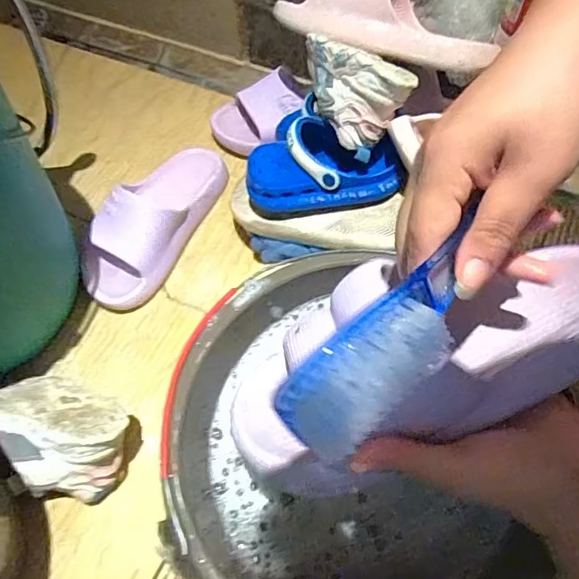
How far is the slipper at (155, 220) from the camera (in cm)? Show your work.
Edge pixels: (204, 148), (102, 307)
Real size across the line of sight ≈ 23.1 cm
Size in pixels = √((204 − 102)² + (307 − 148)²) = 189 px
Focal length ≈ 490 px
Distance = focal length × real size ÷ size in pixels = 490 × 23.1 ÷ 189 = 59.9 cm
